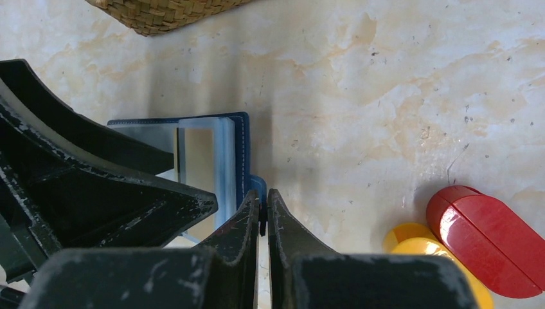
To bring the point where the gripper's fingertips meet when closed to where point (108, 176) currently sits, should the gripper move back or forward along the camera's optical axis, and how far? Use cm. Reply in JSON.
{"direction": "back", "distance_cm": 2.7}

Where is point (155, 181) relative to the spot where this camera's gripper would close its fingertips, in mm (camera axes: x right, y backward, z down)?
(-56, 6, -7)

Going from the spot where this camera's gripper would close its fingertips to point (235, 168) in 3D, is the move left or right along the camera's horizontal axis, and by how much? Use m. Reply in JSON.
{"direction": "left", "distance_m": 0.021}

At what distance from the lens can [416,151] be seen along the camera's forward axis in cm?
18.8

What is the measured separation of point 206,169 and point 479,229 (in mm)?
170

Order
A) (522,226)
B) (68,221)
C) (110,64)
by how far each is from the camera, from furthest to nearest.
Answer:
(110,64) → (522,226) → (68,221)

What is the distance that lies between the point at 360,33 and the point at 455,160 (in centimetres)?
10.7

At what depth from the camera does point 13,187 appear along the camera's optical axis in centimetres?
9.8

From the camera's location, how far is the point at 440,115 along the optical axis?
0.182 meters

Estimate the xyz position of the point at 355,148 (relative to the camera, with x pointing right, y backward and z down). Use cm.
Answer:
(5.9, -19.9, -0.6)

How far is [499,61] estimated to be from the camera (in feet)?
0.560

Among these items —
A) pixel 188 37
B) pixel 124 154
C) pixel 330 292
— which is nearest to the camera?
pixel 330 292

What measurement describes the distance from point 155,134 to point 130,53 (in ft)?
0.261

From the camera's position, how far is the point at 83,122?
185mm

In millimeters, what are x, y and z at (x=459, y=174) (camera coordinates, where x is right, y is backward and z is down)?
(124, -182, 12)

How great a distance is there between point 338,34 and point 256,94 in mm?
74

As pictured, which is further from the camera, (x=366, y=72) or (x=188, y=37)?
(x=188, y=37)

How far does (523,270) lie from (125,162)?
0.261m

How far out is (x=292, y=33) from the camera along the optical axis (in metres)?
0.205

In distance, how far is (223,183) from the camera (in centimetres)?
18.6

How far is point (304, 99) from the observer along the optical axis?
206 millimetres

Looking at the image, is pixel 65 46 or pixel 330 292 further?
pixel 65 46

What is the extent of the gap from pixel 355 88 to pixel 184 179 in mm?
145

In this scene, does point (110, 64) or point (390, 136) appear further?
point (110, 64)

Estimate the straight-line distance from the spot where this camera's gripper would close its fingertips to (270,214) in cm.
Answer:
4.2

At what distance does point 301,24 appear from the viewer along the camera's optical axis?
20.3 centimetres

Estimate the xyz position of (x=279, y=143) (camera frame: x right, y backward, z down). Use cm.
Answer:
(0.5, -21.4, -1.0)
